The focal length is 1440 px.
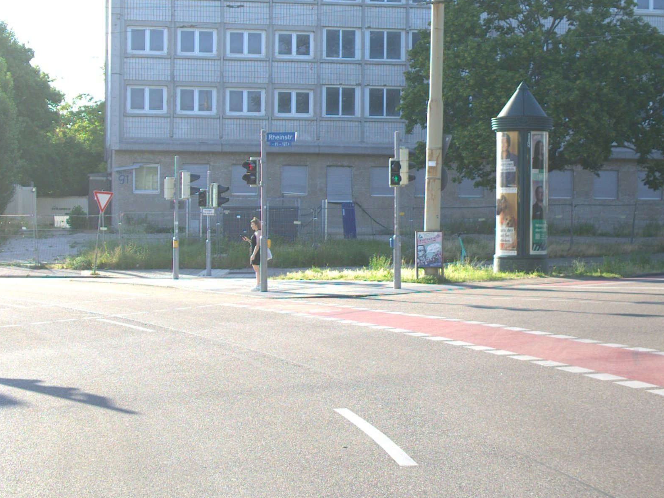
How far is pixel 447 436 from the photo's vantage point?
34.2 ft

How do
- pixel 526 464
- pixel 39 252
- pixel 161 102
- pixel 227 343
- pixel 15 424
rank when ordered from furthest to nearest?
pixel 161 102 > pixel 39 252 > pixel 227 343 > pixel 15 424 > pixel 526 464

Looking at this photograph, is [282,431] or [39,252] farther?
[39,252]

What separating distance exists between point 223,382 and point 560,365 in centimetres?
359

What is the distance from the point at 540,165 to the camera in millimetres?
40050

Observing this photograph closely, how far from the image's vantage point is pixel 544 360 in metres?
15.6

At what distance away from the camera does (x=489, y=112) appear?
5418cm

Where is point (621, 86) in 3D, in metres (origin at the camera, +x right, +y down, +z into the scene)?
(10.08, -5.62, 50.38)

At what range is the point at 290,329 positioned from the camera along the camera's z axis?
66.8ft

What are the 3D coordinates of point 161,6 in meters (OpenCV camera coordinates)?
(-7.87, -11.14, 66.67)

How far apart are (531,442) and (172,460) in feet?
8.37

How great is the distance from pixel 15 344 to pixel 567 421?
9199mm

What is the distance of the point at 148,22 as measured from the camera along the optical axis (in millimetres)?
66764

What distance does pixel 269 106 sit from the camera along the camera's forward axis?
2671 inches

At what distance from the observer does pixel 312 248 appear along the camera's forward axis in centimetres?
5212

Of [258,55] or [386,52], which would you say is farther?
[386,52]

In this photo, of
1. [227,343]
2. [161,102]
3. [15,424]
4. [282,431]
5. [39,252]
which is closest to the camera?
[282,431]

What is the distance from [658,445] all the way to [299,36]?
5930 centimetres

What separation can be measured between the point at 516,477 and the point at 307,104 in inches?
2364

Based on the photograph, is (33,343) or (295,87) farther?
(295,87)

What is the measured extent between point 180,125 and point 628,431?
57.7 m

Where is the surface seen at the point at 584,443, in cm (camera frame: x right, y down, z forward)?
(174, 133, 998)

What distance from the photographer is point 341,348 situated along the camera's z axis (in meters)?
17.3
